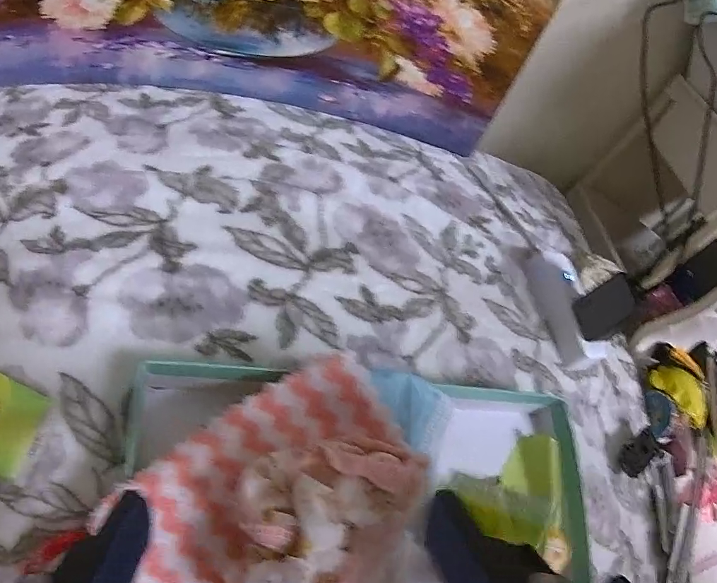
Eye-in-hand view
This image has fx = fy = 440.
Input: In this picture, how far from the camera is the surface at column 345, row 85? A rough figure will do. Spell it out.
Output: forty-one centimetres
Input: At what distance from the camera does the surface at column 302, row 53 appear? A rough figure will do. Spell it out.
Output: thirty-eight centimetres
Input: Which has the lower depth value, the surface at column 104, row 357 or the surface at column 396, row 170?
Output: the surface at column 104, row 357
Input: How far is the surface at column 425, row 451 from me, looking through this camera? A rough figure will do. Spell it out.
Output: twenty-three centimetres
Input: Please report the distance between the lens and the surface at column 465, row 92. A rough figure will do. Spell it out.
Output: forty-three centimetres
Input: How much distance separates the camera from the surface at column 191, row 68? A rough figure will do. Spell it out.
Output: thirty-six centimetres
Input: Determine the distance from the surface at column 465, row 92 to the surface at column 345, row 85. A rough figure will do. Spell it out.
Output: thirteen centimetres
